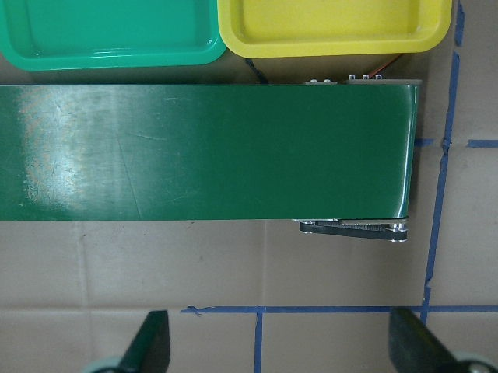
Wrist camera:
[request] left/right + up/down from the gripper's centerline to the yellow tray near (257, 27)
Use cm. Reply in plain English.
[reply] Before approaching the yellow tray near (257, 27), the arm must first move 0.5 centimetres to the left and 22.1 centimetres up.
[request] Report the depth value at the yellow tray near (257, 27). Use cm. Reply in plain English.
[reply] The yellow tray near (257, 27) has a depth from the camera of 42.6 centimetres.
